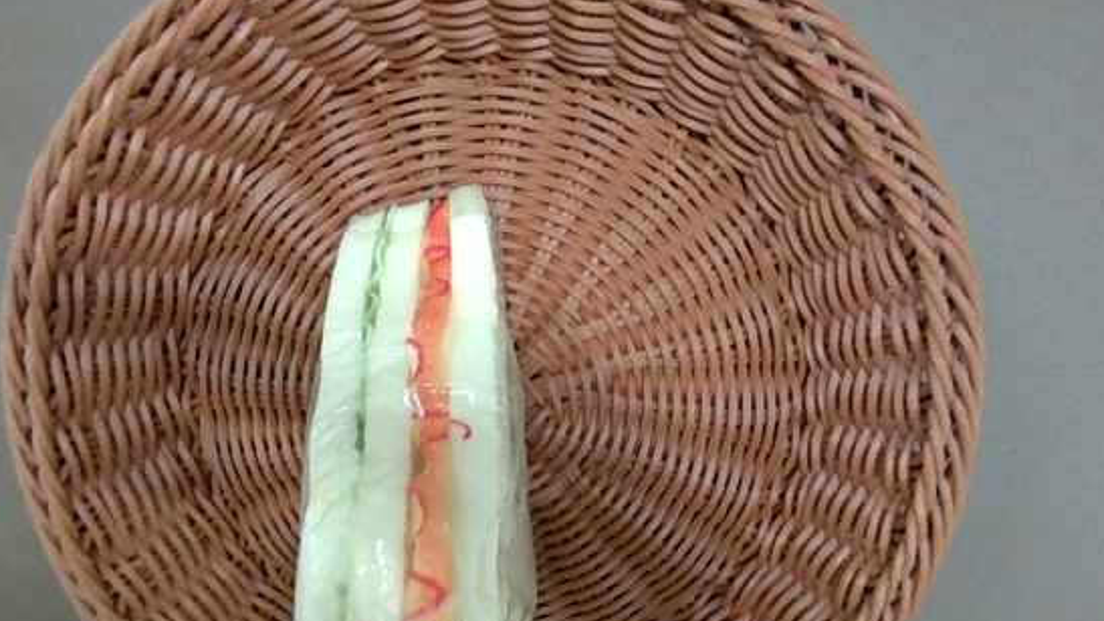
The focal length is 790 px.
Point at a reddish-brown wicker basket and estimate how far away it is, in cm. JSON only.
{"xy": [757, 329], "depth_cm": 26.4}
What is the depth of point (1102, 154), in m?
0.260
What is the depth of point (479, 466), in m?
0.193
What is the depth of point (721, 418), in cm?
26.7
